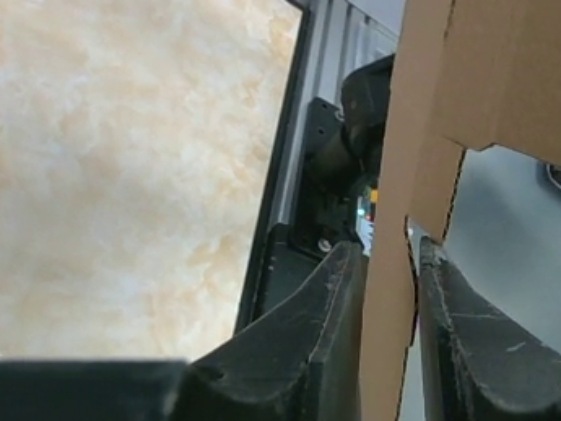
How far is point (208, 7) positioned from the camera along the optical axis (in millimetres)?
690

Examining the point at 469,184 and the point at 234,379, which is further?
the point at 469,184

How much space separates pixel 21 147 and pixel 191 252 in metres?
0.146

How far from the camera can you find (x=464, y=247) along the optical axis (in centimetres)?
72.3

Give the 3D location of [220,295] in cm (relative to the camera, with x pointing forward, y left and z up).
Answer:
(52.9, 4.6, -6.7)

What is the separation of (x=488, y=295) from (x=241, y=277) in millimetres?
315

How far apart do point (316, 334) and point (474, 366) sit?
24mm

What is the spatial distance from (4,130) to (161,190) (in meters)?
0.122

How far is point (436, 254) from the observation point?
0.421 ft

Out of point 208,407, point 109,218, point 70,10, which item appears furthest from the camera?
point 70,10

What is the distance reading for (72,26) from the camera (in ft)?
1.890

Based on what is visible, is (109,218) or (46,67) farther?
(46,67)

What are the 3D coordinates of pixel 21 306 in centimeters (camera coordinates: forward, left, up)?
(44.5, 16.5, -6.1)

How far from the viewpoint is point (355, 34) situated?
2.682 ft

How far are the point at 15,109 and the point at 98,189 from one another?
3.33 inches

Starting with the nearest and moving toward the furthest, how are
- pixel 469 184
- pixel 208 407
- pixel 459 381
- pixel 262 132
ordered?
pixel 208 407 < pixel 459 381 < pixel 262 132 < pixel 469 184

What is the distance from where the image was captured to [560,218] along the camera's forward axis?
0.883 metres

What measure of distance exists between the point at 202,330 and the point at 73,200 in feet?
0.446

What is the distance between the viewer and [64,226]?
1.594 feet

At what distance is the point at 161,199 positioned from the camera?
542 mm

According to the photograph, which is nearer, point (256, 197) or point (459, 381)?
point (459, 381)

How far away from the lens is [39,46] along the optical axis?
1.801 feet

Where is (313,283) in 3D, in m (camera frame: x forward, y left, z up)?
(0.115, -0.006, -0.013)
